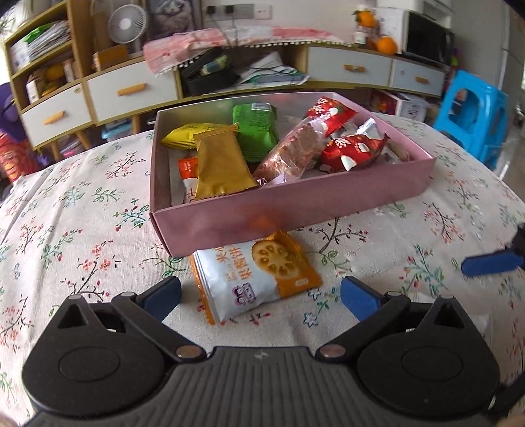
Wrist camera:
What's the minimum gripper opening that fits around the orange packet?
1.6 in
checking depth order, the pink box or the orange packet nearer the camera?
the orange packet
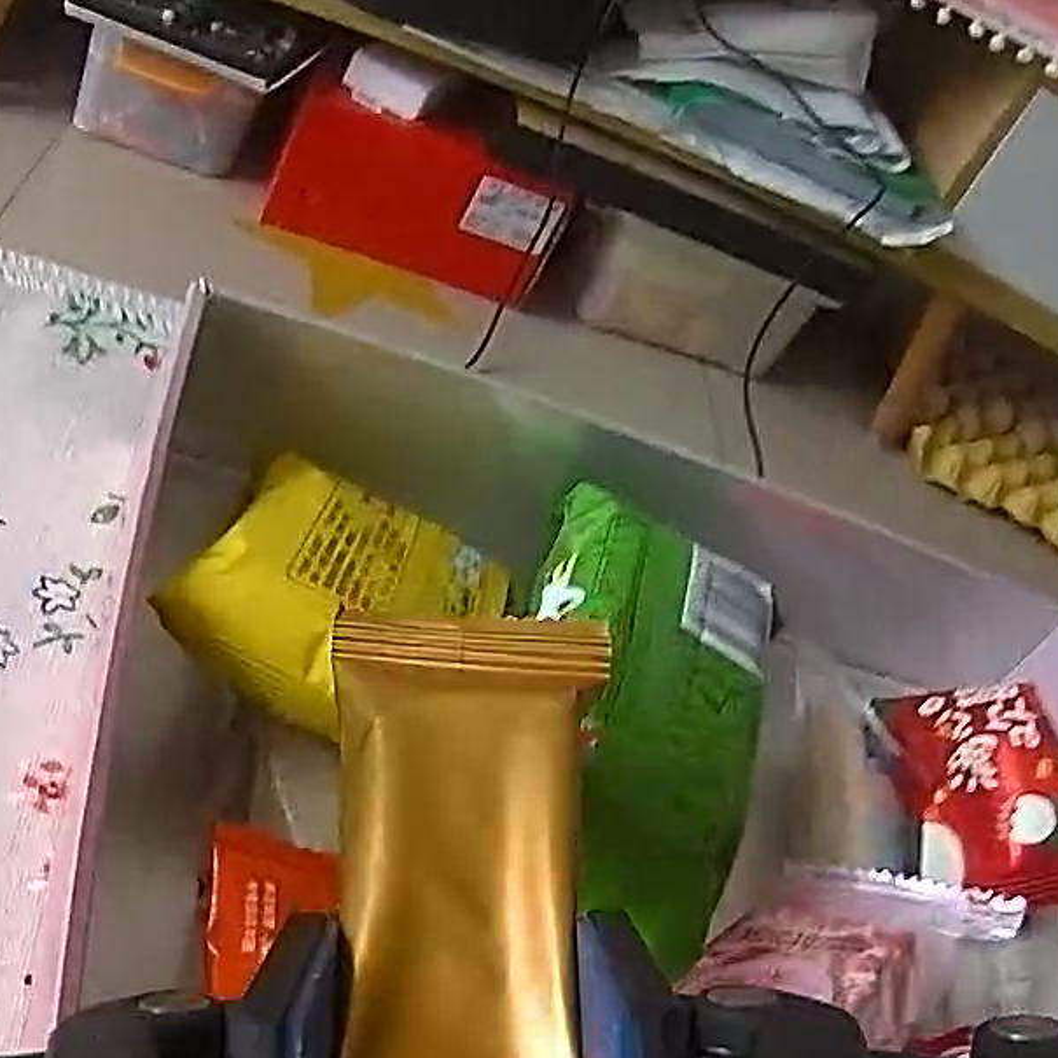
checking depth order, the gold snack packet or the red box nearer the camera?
the gold snack packet
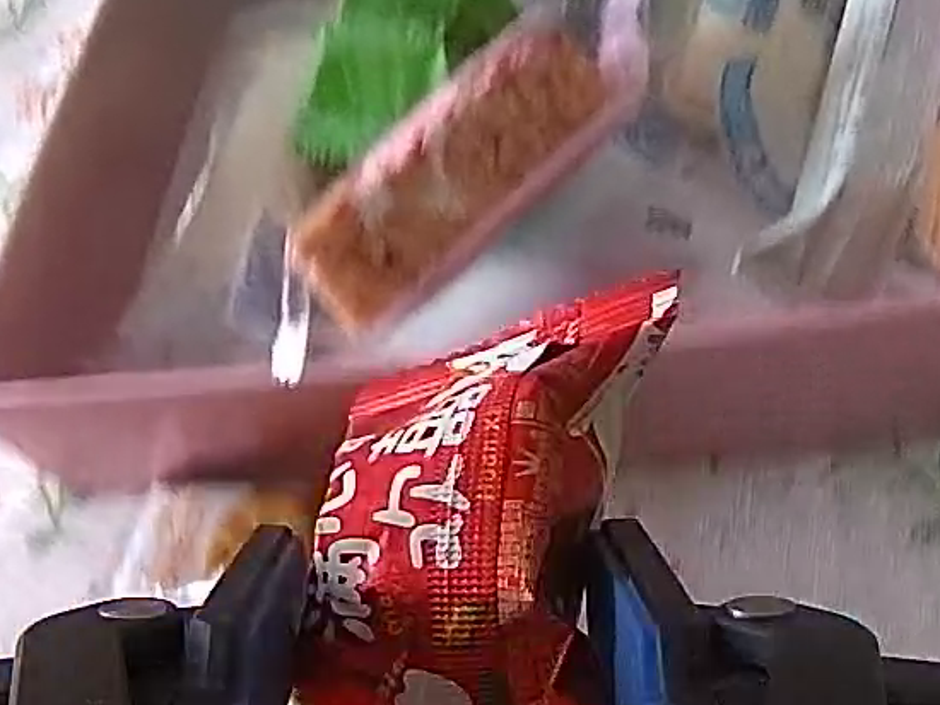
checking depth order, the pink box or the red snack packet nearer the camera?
the red snack packet
